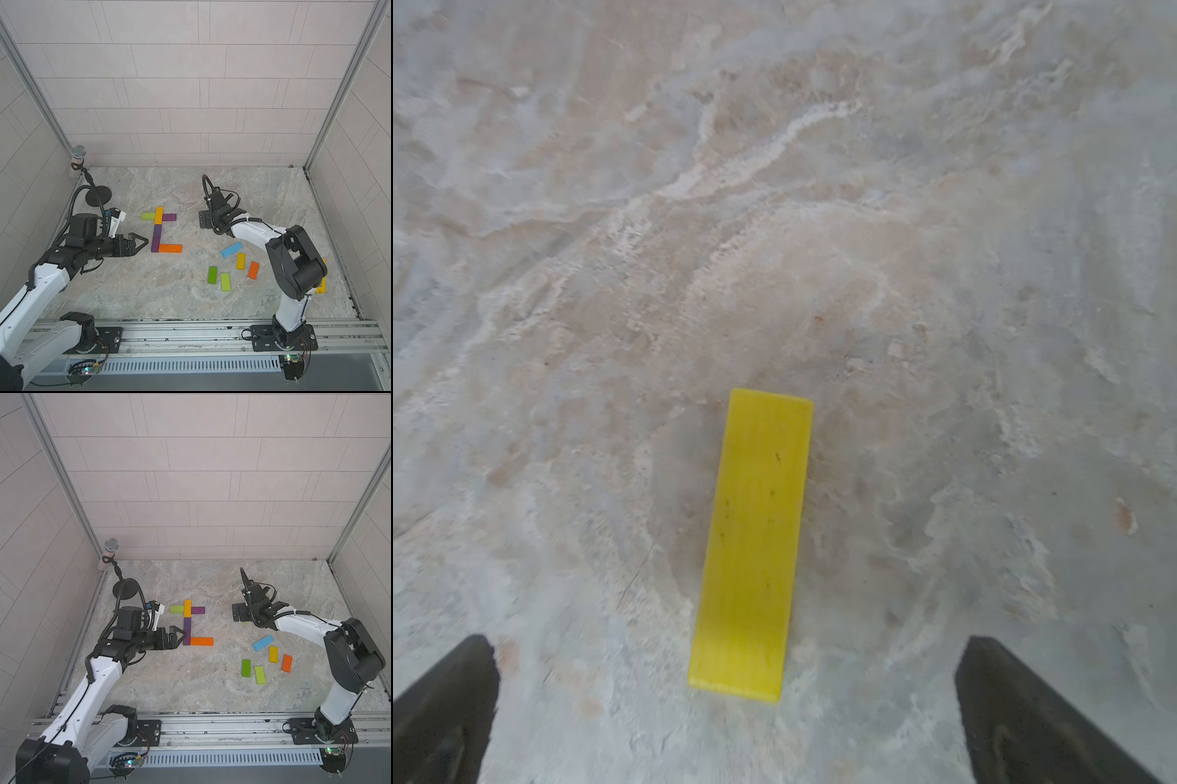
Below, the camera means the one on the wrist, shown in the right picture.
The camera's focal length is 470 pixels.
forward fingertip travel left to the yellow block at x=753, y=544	5.4 centimetres
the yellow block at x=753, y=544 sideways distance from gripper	0.7 centimetres to the right
